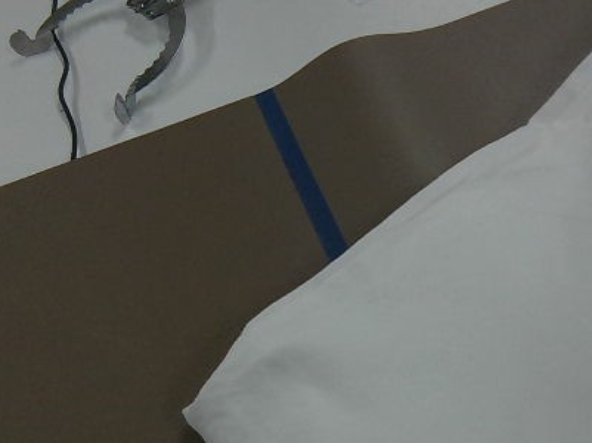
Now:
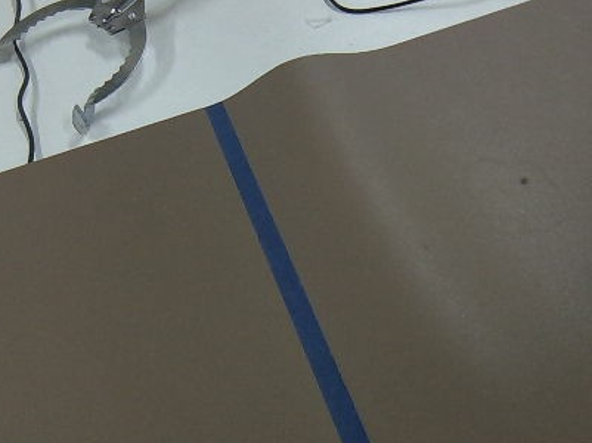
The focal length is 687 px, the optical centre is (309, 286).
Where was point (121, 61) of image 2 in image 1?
[161, 47]
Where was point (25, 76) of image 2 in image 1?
[65, 65]
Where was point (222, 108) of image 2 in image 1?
[272, 96]
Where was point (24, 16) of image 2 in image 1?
[61, 5]
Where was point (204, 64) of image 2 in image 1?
[245, 47]
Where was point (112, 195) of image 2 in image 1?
[163, 190]
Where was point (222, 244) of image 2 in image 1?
[277, 239]
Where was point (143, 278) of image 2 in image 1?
[198, 276]
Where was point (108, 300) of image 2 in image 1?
[163, 299]
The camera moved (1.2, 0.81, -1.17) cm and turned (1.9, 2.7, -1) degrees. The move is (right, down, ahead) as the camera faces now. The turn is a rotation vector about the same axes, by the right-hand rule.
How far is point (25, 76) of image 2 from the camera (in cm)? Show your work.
In image 1: (65, 65)
Lens distortion: small
Without the rotation = (65, 65) rotated by (-1.9, -2.7, 1) degrees = (34, 82)
Shift in x = 34 - 25 = 9 px, too small to triangulate
Estimated depth ≈ 55.8 cm
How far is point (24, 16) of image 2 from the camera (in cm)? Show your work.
In image 1: (61, 5)
Lens distortion: small
Without the rotation = (61, 5) rotated by (-1.9, -2.7, 1) degrees = (32, 22)
Shift in x = 32 - 24 = 8 px, too small to triangulate
Estimated depth ≈ 60.6 cm
